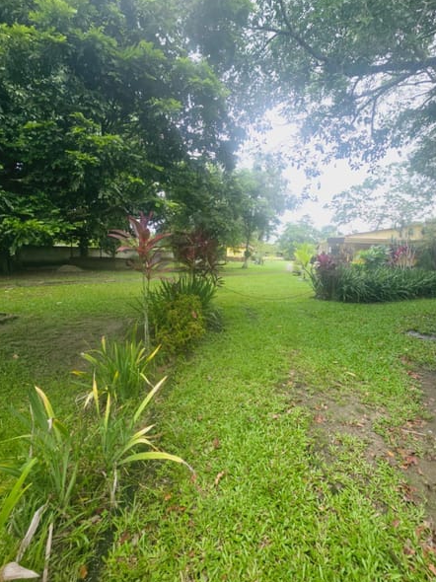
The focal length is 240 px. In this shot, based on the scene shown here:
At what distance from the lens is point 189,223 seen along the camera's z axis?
5.94 metres

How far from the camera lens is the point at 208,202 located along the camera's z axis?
12.5 feet

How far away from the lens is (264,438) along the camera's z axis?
1814 millimetres

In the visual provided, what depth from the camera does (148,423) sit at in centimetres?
202

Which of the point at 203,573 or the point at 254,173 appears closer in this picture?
the point at 203,573

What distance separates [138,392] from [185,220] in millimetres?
3478

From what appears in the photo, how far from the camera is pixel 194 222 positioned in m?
5.61

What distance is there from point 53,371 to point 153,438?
1.61 meters

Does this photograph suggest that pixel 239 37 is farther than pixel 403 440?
Yes

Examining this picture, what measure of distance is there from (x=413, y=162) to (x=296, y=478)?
8.74m

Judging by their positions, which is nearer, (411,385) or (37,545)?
(37,545)

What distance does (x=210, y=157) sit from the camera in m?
3.34

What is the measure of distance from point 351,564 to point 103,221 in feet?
9.83

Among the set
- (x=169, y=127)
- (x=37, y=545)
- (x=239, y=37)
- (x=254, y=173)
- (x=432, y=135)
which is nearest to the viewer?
(x=37, y=545)

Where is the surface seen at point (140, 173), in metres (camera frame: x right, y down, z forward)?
(-0.81, -1.24, 2.50)

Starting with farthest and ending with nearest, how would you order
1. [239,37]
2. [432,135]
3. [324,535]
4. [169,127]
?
1. [432,135]
2. [239,37]
3. [169,127]
4. [324,535]

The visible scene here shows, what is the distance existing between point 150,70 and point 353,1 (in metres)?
2.91

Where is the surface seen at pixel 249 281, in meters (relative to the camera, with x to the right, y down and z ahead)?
(1.52, -0.49, 11.79)

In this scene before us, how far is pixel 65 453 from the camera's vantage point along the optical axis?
127 cm

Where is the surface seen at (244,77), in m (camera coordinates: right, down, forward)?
(0.48, -3.94, 4.36)

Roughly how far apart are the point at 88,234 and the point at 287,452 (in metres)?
2.75

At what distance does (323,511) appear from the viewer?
1.32 meters

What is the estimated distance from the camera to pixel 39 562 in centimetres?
102
